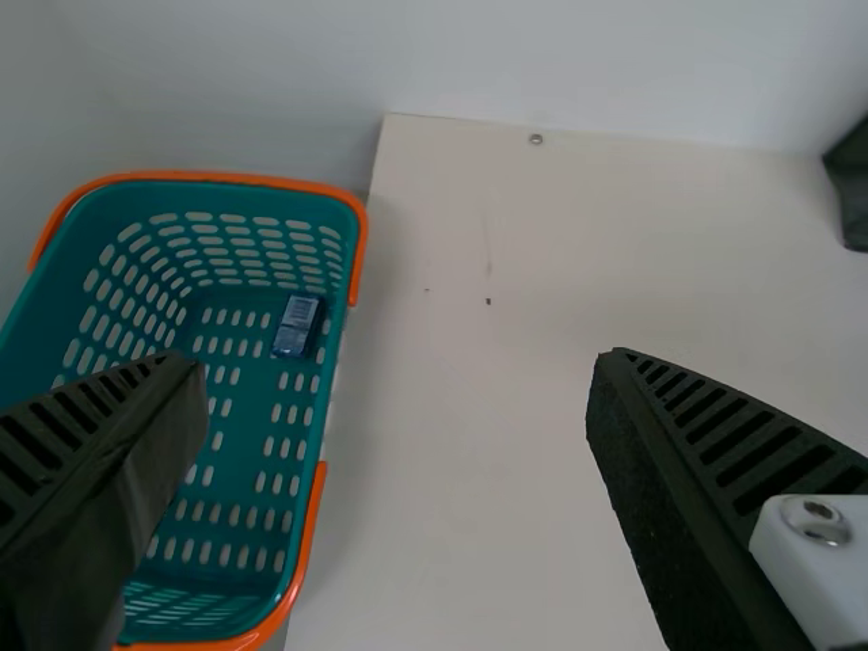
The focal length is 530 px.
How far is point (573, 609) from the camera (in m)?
0.385
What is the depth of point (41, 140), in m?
0.537
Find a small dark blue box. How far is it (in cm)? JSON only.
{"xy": [297, 328], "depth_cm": 60.1}
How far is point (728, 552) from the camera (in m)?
0.066
